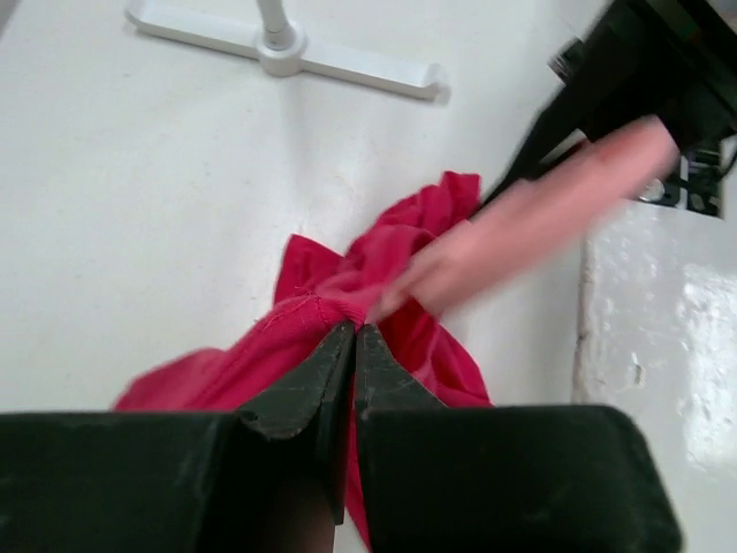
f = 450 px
Input: Between the point at (x=640, y=59) and the point at (x=13, y=183), which is further from where the shot was taken? Reply in plain English.
Output: For the point at (x=13, y=183) versus the point at (x=640, y=59), the deeper object is the point at (x=13, y=183).
Input: Between the point at (x=270, y=83) and the point at (x=316, y=490), which is further from where the shot was taken? Reply in plain English.
Output: For the point at (x=316, y=490) versus the point at (x=270, y=83), the deeper object is the point at (x=270, y=83).
Input: Between the point at (x=98, y=58) and the point at (x=6, y=313), which is further from where the shot was taken? Reply in plain English.
Output: For the point at (x=6, y=313) versus the point at (x=98, y=58), the deeper object is the point at (x=98, y=58).
Input: Please estimate how far the point at (x=78, y=296) lies from the point at (x=270, y=83). (Unit: millimetres) Reply in plain English.
Output: The Euclidean distance from the point at (x=78, y=296) to the point at (x=270, y=83) measures 302 mm.
Input: How far back from the lens is the point at (x=78, y=296)? (Unit: millimetres) Reply in plain English.
Output: The point at (x=78, y=296) sits 439 mm from the camera.
